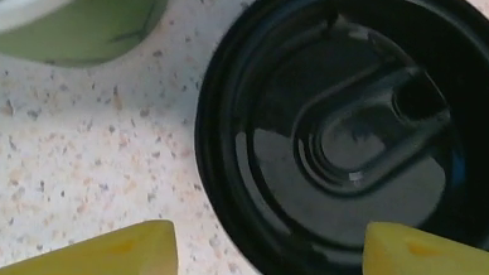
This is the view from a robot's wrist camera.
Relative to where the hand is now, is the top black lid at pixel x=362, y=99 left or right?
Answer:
right
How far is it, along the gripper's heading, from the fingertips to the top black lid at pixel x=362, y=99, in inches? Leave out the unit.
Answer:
2.1
